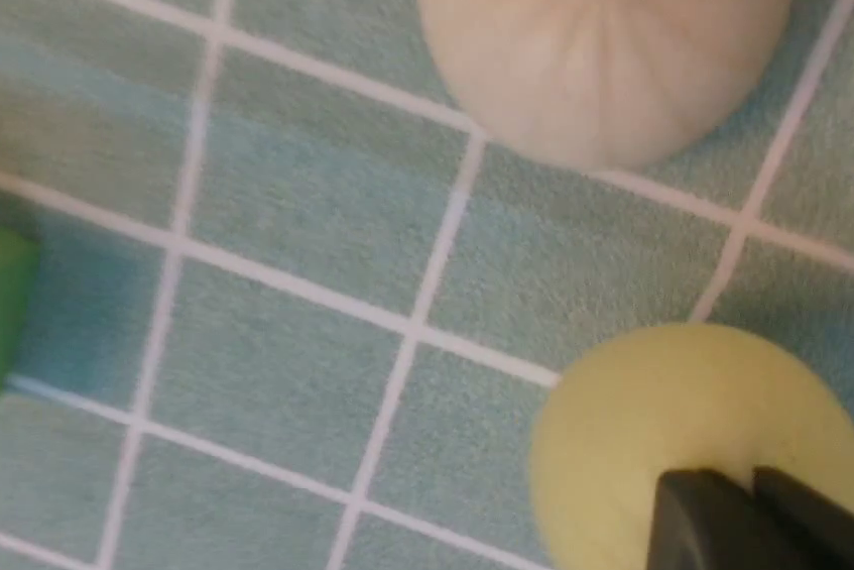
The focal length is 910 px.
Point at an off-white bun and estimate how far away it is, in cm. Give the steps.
Location: (603, 39)
Edges: (431, 54), (771, 54)
Span in pixels = 771 - 431 = 340 px
True span: about 4.7 cm
Depth = focal length * true span / span in pixels = 910 * 4.7 / 340 = 12.6 cm
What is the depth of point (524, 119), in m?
0.131
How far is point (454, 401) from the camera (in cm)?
17.7
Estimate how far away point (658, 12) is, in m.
0.119
